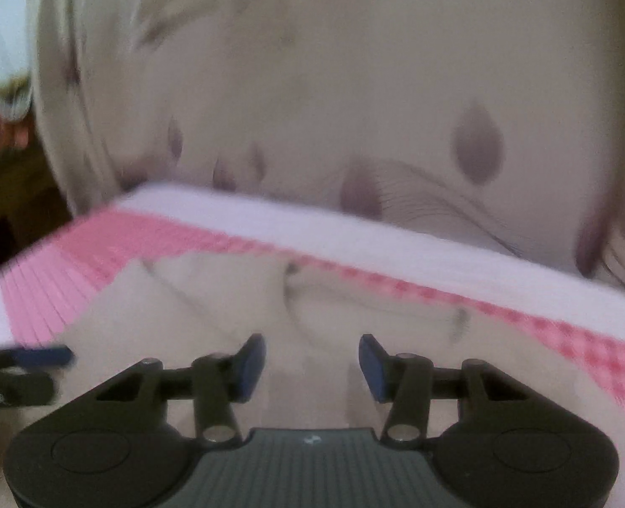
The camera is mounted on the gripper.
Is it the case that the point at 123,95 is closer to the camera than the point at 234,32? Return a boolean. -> False
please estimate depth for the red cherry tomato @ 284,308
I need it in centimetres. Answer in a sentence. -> The camera can't see the red cherry tomato from here.
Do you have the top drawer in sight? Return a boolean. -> False
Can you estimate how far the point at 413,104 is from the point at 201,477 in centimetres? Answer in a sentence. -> The distance separating the point at 201,477 and the point at 413,104 is roughly 34.0 centimeters.
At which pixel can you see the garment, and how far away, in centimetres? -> 198,306, 24.1 centimeters
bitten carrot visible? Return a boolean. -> False
